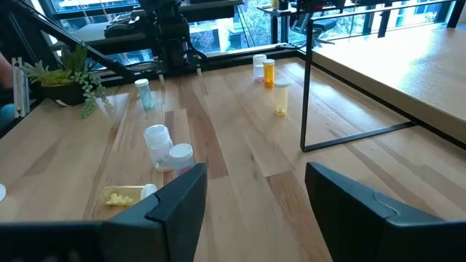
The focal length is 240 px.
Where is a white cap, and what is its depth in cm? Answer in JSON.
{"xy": [182, 150], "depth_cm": 27.3}
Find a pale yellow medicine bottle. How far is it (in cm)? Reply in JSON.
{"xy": [280, 90], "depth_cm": 42.7}
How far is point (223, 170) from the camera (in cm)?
32.8
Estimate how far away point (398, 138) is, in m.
0.356
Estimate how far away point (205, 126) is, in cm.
43.4
